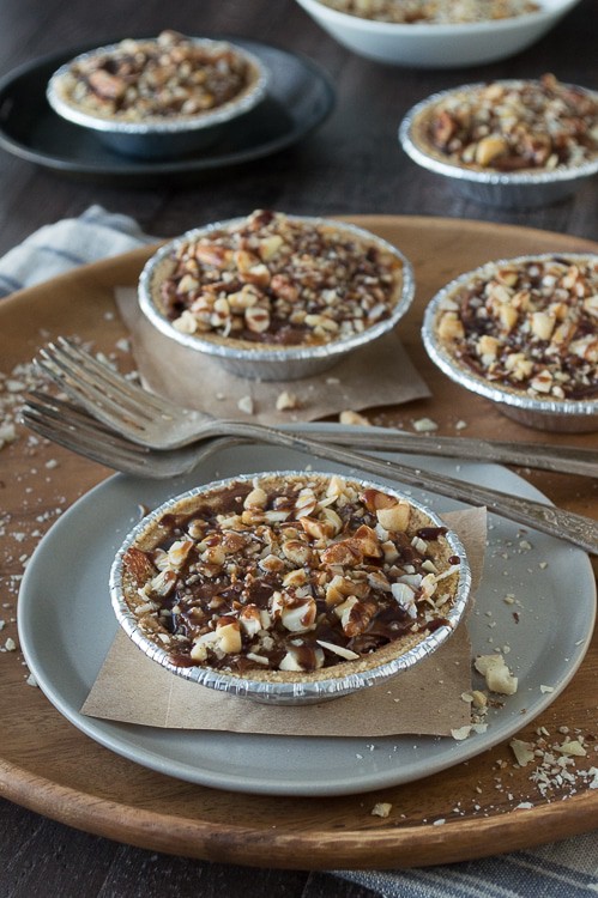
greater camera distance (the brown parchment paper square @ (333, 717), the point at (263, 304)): The point at (263, 304).
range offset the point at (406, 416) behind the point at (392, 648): 14.2 centimetres.
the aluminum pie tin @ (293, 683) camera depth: 42.5 centimetres.
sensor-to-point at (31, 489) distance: 54.3 centimetres.
